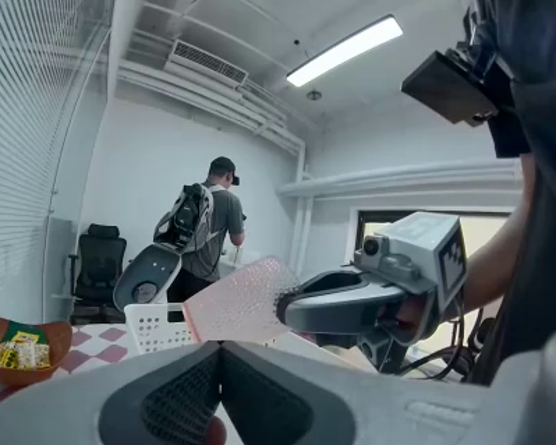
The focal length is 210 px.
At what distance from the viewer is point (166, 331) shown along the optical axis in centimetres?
33.4

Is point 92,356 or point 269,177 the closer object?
point 92,356

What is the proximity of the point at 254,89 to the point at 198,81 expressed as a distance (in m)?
0.885

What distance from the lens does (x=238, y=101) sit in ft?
8.381

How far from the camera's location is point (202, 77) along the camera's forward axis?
2100 mm

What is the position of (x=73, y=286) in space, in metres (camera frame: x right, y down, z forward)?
(-1.722, 0.539, 1.208)

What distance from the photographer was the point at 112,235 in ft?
6.004

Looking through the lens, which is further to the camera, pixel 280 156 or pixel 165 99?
pixel 280 156

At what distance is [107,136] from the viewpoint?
1.877m

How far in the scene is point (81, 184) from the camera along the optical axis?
1380 millimetres

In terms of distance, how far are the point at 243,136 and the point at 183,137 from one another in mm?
1007

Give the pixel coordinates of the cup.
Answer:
[241, 302]

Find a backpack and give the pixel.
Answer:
(206, 226)

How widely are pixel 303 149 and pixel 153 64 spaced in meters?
2.473

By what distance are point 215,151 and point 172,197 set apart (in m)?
0.952

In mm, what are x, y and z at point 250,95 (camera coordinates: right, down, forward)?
(-311, -1738, 2673)

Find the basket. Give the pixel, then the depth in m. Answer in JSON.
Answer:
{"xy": [156, 327], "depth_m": 0.320}

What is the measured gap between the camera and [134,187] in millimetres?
2117

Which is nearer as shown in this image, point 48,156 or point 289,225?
point 48,156

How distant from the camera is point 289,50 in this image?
2.311 metres
